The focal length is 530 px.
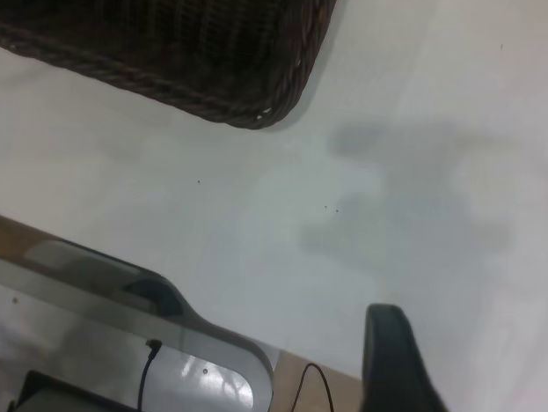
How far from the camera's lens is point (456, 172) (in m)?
0.43

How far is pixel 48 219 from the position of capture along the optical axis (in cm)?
46.2

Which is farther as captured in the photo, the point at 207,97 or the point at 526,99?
the point at 526,99

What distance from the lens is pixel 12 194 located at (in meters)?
0.46

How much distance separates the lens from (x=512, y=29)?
0.41 m

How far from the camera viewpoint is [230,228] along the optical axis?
0.45m

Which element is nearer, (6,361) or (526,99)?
(526,99)

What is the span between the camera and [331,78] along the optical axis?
428 millimetres

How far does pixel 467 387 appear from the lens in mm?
445

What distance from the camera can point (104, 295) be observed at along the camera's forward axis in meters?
0.83

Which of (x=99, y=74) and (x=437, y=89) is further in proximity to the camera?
(x=437, y=89)

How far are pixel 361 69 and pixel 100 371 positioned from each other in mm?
606

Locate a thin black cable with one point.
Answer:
(311, 364)

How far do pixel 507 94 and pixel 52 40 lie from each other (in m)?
0.33

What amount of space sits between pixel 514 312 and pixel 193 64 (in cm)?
31.9

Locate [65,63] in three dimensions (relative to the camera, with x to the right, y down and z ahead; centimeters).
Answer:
(-13.4, -9.2, 34.8)

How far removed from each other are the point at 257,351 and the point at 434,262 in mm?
438

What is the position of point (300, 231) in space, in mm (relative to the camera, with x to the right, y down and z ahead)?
(22, 21, 443)
